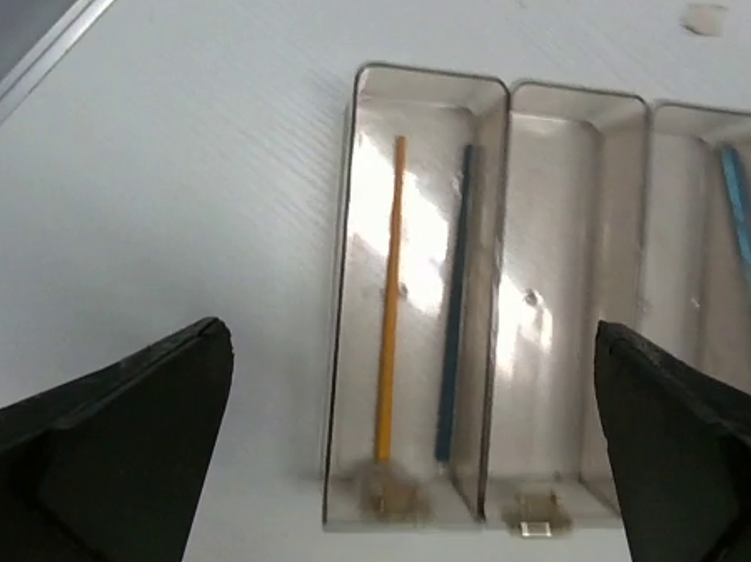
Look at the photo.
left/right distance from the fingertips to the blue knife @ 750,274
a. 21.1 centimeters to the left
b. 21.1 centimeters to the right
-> b
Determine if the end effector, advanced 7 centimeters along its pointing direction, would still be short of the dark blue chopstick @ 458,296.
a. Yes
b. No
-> a
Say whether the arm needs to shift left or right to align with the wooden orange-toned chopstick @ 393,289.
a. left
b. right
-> a
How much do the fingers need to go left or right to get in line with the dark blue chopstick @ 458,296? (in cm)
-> 1.9 centimeters to the right
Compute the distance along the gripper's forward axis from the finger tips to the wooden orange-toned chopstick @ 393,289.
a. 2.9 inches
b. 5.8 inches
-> b
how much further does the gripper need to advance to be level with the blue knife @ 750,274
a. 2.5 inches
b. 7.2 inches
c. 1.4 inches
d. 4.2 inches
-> b
